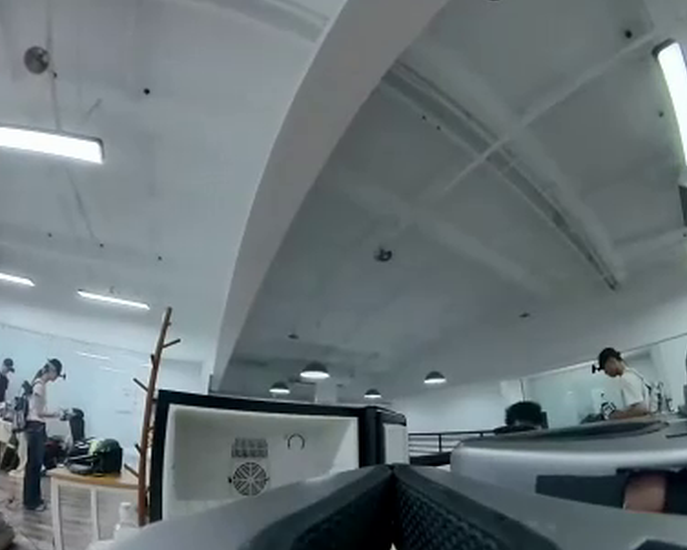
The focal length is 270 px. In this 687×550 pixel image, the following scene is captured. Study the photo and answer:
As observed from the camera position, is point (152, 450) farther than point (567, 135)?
No

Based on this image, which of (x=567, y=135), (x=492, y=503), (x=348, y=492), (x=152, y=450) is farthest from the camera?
(x=567, y=135)

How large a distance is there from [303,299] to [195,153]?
8.663 ft

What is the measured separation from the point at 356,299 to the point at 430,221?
188.7 centimetres

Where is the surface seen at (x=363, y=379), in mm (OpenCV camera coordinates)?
(452, 2520, 6285)

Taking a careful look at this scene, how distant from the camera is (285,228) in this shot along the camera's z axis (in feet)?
4.771

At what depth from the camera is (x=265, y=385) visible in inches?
221.78

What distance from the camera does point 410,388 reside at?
575.5cm

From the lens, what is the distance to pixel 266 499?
0.063 metres

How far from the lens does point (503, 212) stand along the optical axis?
2895mm

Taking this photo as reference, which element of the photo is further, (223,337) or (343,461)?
(223,337)

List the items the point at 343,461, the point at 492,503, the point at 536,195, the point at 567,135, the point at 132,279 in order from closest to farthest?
the point at 492,503
the point at 343,461
the point at 567,135
the point at 536,195
the point at 132,279

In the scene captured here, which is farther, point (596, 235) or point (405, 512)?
point (596, 235)

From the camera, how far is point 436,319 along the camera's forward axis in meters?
4.963

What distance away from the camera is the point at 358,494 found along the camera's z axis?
72 mm

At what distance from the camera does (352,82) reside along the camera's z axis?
0.827 meters

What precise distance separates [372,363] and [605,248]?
501.5 centimetres

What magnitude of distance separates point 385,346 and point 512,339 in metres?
2.697

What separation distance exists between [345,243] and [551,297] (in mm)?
4010

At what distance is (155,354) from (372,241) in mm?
2743

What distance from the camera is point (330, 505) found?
0.206 ft

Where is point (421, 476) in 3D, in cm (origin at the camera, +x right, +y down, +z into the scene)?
(2.8, 7.3, 8.0)

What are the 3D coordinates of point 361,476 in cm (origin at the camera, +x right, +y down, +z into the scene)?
(0.5, 7.4, 8.4)
